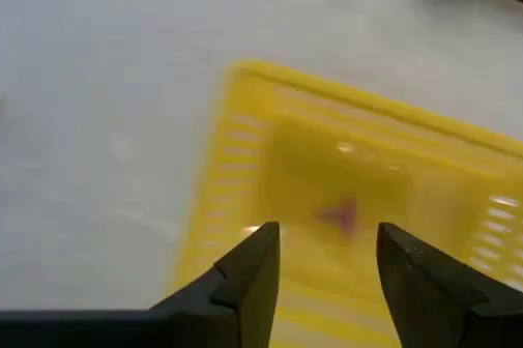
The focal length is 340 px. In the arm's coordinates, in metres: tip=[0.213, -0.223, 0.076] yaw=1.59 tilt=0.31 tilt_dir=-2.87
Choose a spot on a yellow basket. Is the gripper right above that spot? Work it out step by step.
Yellow basket: at (335, 160)
Where the gripper would land: (335, 211)
Offset right in the image ≈ 0.000 m
Offset up in the image ≈ 0.028 m
Image right, in the arm's axes = (cos(yaw), sin(yaw)) = (cos(1.59), sin(1.59)) = (-0.019, 1.000)
Image up, in the arm's axes = (-sin(yaw), cos(yaw)) = (-1.000, -0.019)
Move = offset right · image right + offset up · image up = 0.000 · (-0.019, 1.000) + 0.028 · (-1.000, -0.019) = (-0.028, -0.001) m
Goal = tip + move = (0.213, -0.223) + (-0.028, -0.001) = (0.185, -0.224) m
Distance to move = √((-0.028)² + (-0.001)²) = 0.028 m
Lined up (within 0.02 m)? 0.028 ≥ 0.02, so no
